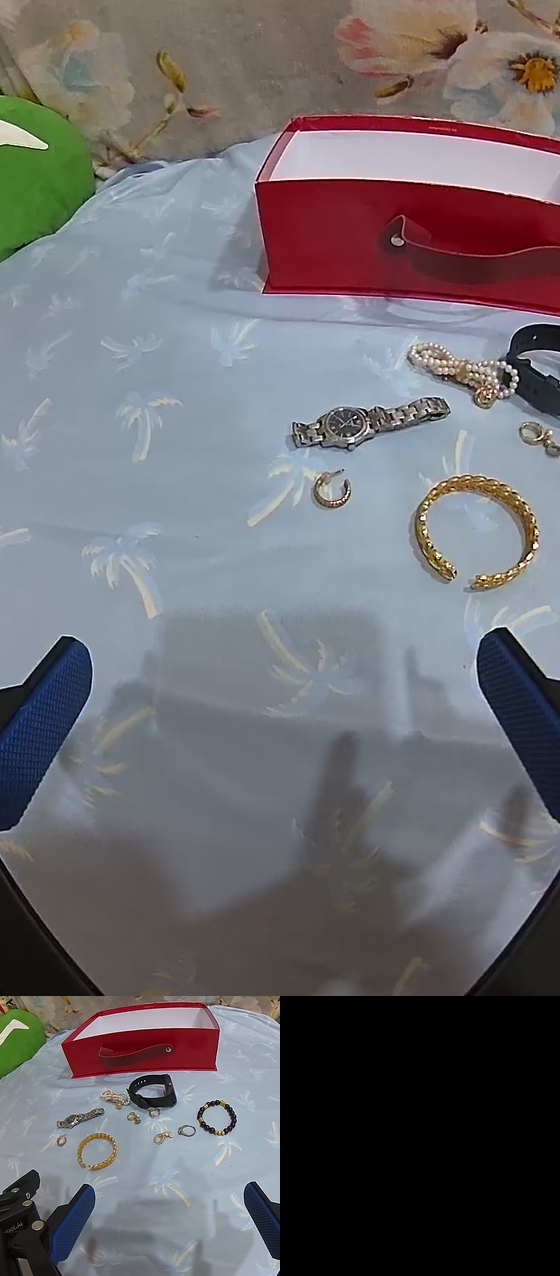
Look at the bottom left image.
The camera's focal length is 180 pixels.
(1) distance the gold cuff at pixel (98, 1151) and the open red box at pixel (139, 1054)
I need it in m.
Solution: 0.190 m
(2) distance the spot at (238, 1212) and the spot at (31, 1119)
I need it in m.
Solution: 0.394 m
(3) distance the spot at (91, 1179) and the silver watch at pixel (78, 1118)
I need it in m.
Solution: 0.117 m
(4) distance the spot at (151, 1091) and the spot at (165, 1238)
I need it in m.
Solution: 0.239 m
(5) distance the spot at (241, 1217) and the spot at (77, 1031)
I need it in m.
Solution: 0.499 m
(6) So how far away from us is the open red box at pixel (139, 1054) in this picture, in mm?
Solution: 316 mm
